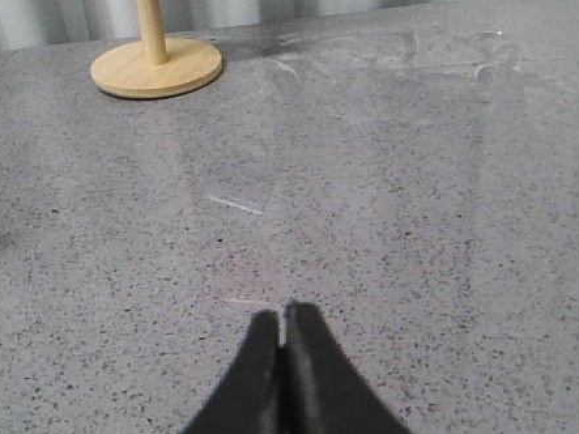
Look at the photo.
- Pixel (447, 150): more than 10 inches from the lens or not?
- Yes
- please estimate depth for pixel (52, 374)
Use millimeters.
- 317 millimeters
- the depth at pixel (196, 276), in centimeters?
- 37.0 centimeters
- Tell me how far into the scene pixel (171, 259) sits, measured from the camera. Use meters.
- 0.384 meters
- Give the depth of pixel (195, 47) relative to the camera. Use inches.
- 25.6 inches
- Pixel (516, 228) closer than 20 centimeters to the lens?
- No
